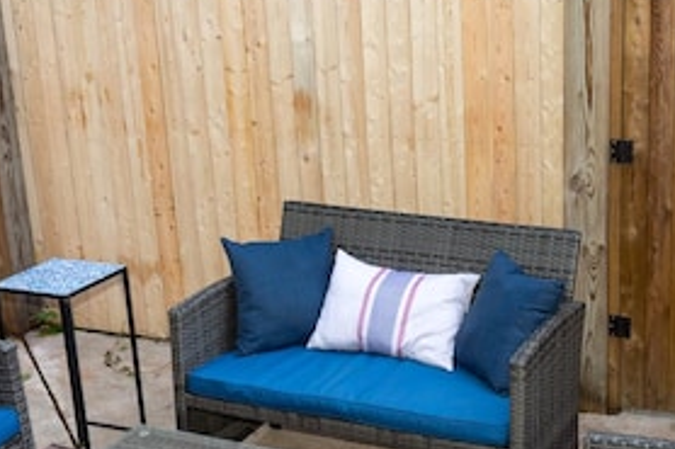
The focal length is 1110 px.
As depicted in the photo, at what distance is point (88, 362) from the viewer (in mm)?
5321

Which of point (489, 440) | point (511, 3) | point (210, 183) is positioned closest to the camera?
point (489, 440)

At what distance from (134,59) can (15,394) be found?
1.84m

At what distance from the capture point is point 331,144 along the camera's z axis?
15.6 ft

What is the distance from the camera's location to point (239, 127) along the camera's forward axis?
4.95 meters

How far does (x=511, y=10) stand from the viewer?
4.19 metres

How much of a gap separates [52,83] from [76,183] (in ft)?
1.58

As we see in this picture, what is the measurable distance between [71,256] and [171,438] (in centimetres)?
235

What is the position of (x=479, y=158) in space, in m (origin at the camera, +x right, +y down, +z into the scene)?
(0.57, -0.26, 4.42)

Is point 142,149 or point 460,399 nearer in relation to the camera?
point 460,399

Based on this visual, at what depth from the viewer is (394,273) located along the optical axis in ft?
13.6

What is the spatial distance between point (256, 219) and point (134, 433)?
165 cm

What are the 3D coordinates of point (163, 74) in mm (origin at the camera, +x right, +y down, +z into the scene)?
(-760, -670, 5056)

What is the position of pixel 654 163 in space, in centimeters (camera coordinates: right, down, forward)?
(120, -23, 410)

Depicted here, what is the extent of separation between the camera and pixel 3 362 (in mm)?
3761

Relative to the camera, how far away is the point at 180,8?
193 inches

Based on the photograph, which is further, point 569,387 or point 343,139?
point 343,139

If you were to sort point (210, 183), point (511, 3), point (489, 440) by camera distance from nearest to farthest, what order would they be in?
point (489, 440) < point (511, 3) < point (210, 183)

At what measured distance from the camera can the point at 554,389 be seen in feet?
12.0

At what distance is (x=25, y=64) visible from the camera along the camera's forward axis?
5393mm

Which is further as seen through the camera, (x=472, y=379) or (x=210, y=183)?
(x=210, y=183)

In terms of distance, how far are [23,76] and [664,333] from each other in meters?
3.18

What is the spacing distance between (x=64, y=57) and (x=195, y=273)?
3.79 ft
